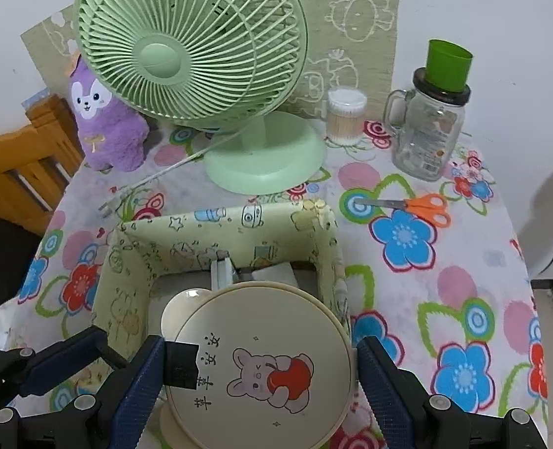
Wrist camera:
[INFO] depth to the spot at pixel (289, 444): 0.09 meters
[INFO] the spot at pixel (260, 426) camera distance: 0.09 meters
[INFO] farther object (the spot at pixel (291, 259) | the spot at pixel (135, 133)): the spot at pixel (135, 133)
[INFO] 3D dist the spot at pixel (135, 133) to the spot at pixel (291, 259): 0.31 meters
[INFO] estimated depth of the spot at pixel (281, 156): 0.40 meters
[INFO] distance from camera to the spot at pixel (268, 172): 0.39 meters
[INFO] the spot at pixel (326, 168) z-depth: 0.41 meters
[INFO] the spot at pixel (281, 156) to the spot at pixel (268, 172) dist: 0.03 meters
